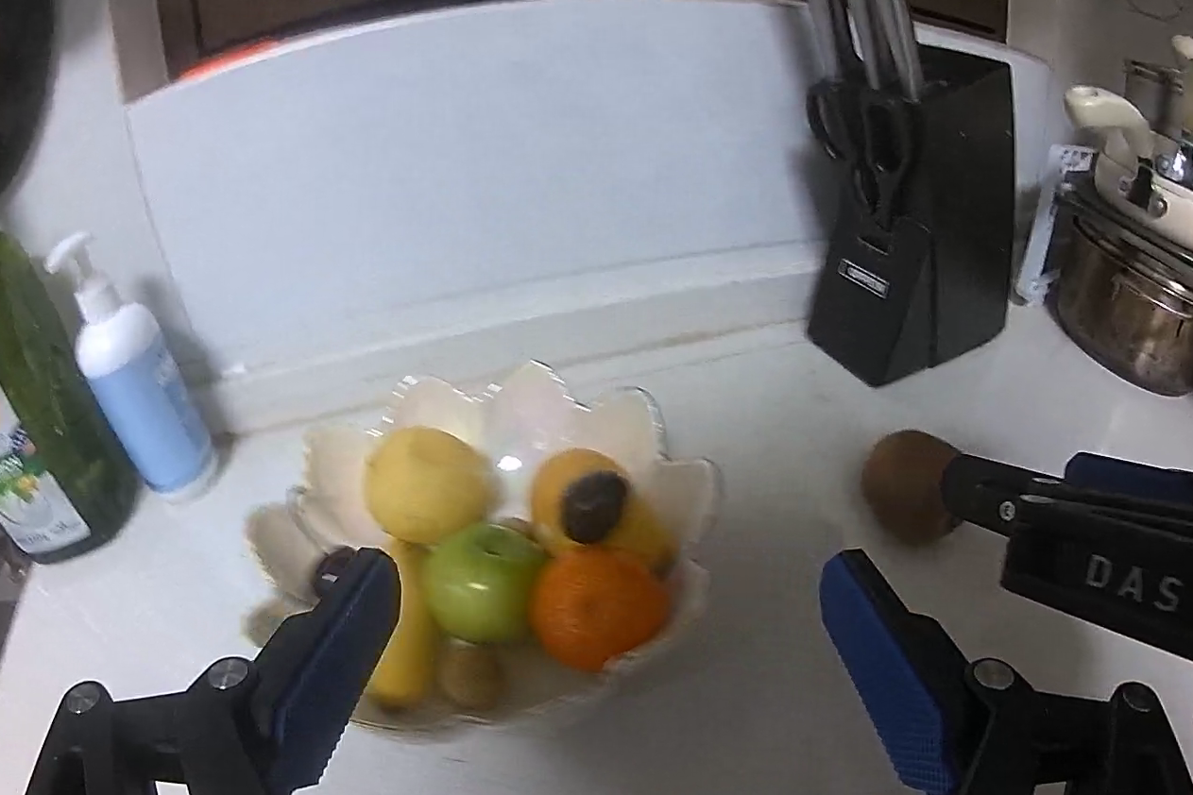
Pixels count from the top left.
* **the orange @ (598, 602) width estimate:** 47 millimetres.
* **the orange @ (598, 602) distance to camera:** 193 millimetres.
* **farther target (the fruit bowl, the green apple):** The fruit bowl.
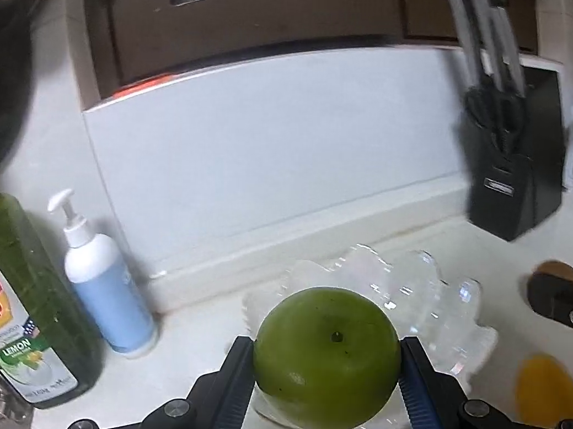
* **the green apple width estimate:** 48 millimetres.
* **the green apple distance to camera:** 98 millimetres.
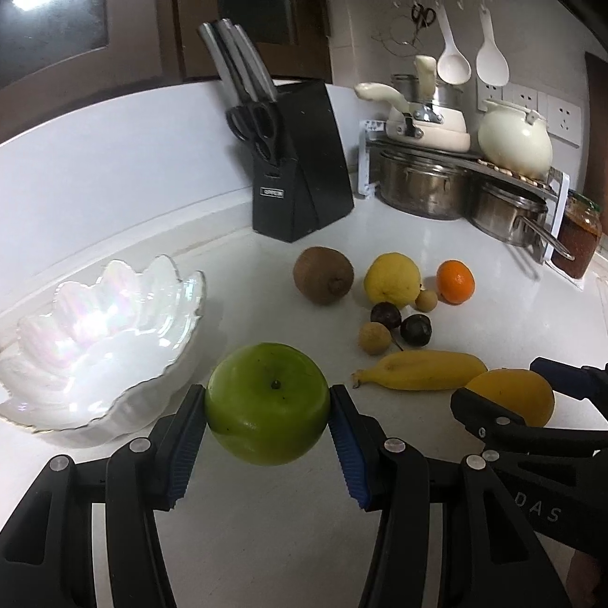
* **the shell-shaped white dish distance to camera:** 229 millimetres.
